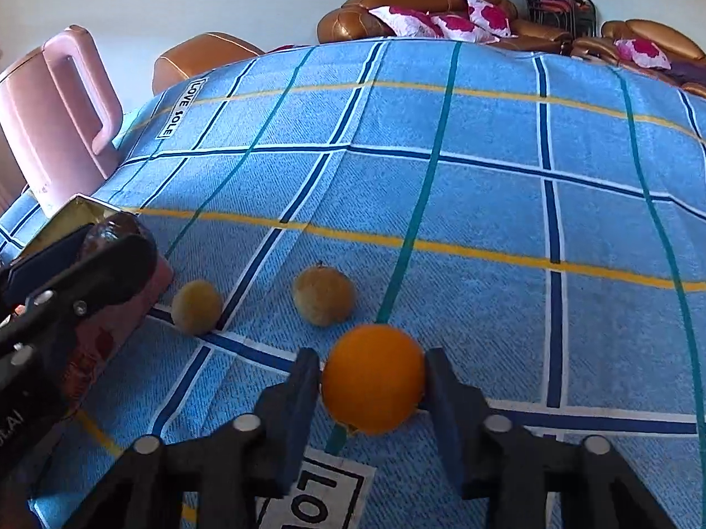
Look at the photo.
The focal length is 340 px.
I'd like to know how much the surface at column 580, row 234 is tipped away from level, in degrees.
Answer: 0°
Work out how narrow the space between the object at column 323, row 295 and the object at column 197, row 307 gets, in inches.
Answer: 1.6 inches
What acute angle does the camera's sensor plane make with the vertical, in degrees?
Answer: 47°
